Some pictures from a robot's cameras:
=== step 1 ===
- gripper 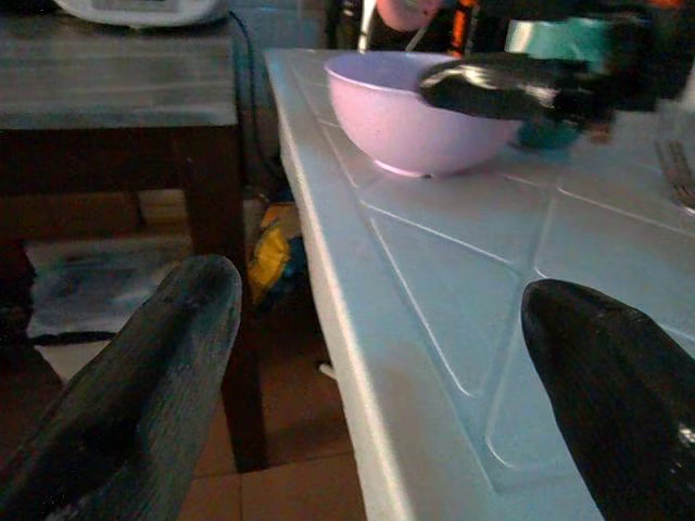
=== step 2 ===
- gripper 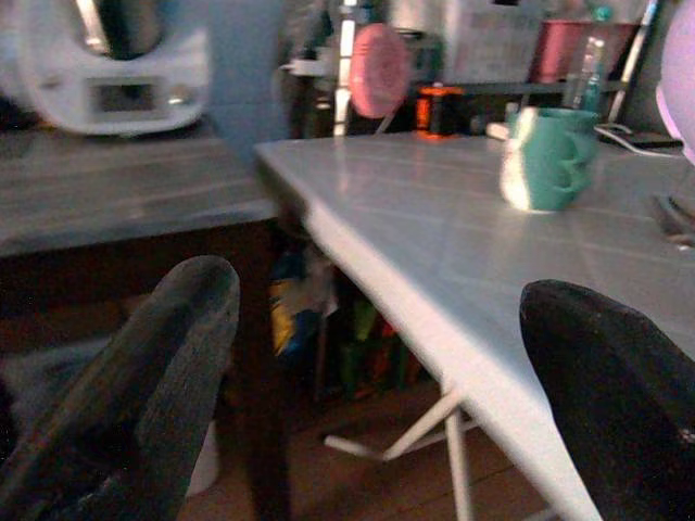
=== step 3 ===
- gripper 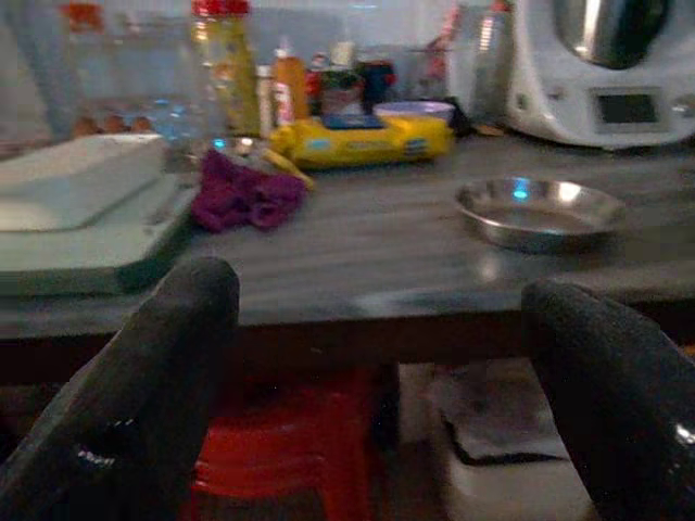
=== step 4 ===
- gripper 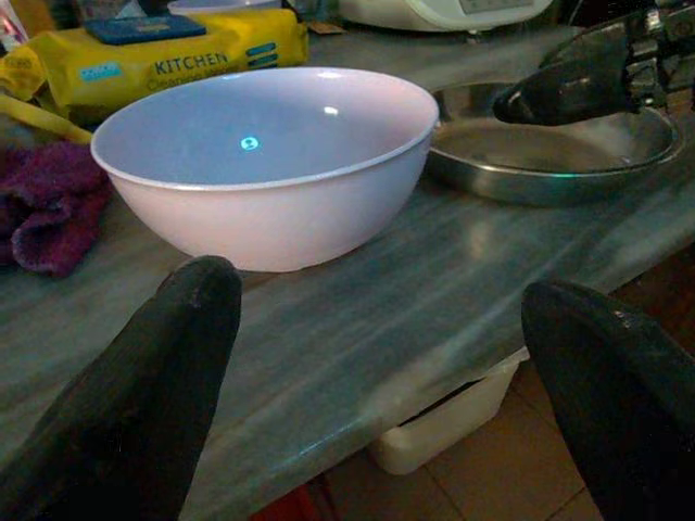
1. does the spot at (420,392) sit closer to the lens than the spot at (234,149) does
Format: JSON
{"value": true}
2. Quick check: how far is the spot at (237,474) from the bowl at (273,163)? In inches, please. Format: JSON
{"value_in": 6.3}
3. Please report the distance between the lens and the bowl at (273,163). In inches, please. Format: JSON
{"value_in": 9.4}
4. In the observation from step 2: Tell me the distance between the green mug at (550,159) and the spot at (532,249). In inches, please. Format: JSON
{"value_in": 3.5}
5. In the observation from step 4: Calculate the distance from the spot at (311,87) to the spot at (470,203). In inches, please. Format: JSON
{"value_in": 4.3}
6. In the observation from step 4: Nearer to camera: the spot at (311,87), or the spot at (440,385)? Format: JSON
{"value": "spot at (440,385)"}
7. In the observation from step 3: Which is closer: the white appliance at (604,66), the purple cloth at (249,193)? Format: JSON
{"value": "purple cloth"}
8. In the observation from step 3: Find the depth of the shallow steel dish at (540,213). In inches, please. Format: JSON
{"value_in": 17.4}
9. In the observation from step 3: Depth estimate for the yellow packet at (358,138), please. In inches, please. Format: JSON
{"value_in": 23.8}
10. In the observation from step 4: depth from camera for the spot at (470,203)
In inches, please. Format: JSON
{"value_in": 9.6}
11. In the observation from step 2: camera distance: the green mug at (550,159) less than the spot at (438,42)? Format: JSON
{"value": true}
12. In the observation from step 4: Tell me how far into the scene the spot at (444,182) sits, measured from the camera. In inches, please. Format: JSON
{"value_in": 10.1}
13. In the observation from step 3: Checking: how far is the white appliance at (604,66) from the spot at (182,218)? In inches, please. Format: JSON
{"value_in": 27.1}
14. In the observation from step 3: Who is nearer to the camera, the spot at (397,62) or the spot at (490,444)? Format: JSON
{"value": "spot at (490,444)"}
